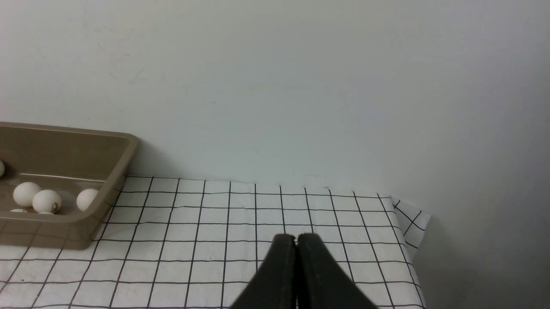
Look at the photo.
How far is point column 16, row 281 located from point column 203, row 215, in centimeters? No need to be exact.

28

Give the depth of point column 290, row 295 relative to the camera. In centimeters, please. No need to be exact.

8

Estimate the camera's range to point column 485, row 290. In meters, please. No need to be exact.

0.94

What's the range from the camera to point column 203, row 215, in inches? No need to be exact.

27

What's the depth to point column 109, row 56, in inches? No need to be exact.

24

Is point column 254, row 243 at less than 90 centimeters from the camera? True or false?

true

